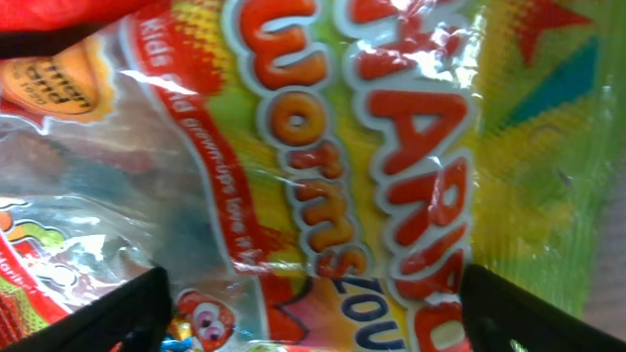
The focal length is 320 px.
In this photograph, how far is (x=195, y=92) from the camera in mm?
65

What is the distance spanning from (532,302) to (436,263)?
0.020m

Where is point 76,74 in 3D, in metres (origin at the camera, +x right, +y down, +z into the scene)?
(-0.050, -0.022, 0.067)

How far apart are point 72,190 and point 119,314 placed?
1.35 inches

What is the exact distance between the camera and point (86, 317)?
6.5 cm

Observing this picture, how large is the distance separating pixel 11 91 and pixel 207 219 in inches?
2.09

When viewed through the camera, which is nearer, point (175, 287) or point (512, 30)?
point (512, 30)

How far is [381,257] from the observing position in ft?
0.251

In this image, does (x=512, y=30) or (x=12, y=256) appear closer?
(x=512, y=30)

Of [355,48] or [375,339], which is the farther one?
[375,339]

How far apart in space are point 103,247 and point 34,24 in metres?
0.057

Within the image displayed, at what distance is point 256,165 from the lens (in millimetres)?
70

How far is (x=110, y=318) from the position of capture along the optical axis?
6.9 cm

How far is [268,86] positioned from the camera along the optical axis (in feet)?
0.209

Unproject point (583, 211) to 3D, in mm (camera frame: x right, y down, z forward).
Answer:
(69, 9, 82)

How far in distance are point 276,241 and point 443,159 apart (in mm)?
42

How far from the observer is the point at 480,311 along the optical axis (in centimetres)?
8.1

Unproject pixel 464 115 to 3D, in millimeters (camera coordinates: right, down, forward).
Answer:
(31, -12, 66)

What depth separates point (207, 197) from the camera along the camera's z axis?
0.245 ft

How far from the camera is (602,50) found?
71mm

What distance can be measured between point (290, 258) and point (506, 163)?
0.186ft
